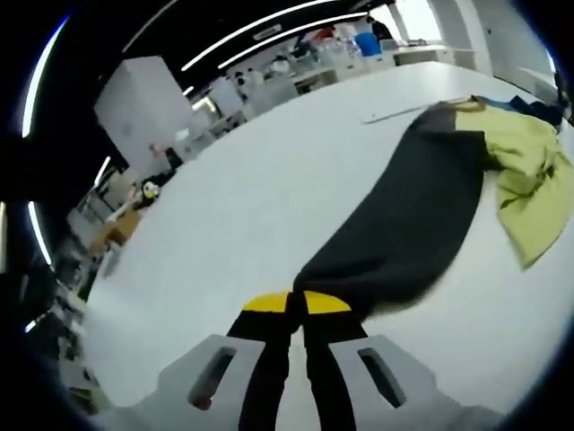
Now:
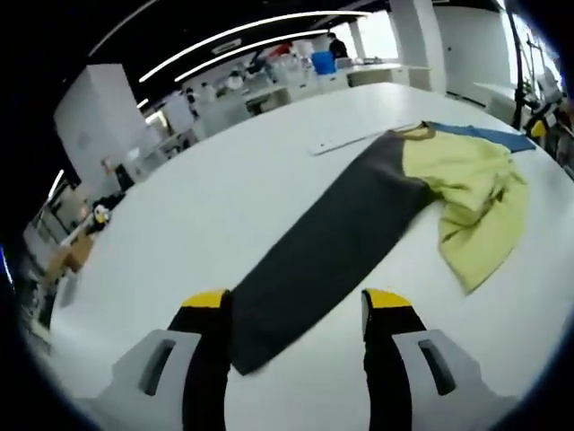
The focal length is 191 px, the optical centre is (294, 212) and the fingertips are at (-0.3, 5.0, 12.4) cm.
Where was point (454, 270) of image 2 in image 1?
[512, 238]
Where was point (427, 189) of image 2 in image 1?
[482, 156]
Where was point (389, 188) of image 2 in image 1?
[446, 155]
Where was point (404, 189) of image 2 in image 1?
[460, 156]
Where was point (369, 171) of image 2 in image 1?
[424, 138]
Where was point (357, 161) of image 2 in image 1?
[413, 128]
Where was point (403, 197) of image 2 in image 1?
[459, 163]
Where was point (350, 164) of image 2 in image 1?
[407, 131]
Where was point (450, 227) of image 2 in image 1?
[507, 195]
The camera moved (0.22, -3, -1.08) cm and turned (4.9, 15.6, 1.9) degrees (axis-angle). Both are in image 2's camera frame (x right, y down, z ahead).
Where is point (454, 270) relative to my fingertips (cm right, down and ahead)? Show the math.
Match in image 1: (512, 238)
Lens distortion: too large to triangulate
Depth by eye ≈ 13.7 cm
Right of the camera ≈ 16.3 cm
Down from the camera ≈ 5.9 cm
Offset = (right, down, depth) - fingertips = (16.3, 5.9, 13.7) - (-0.3, 5.0, 12.4) = (16.6, 0.9, 1.3) cm
If I closed now, would that point be between the fingertips? no
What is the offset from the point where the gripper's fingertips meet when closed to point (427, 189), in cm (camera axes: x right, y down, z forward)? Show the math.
Match in image 1: (482, 156)
Lens distortion: too large to triangulate
Depth by eye ≈ 19.5 cm
Right of the camera ≈ 16.5 cm
Down from the camera ≈ -2.8 cm
Offset = (right, down, depth) - fingertips = (16.5, -2.8, 19.5) - (-0.3, 5.0, 12.4) = (16.8, -7.8, 7.1) cm
If I closed now, would that point be between the fingertips? no
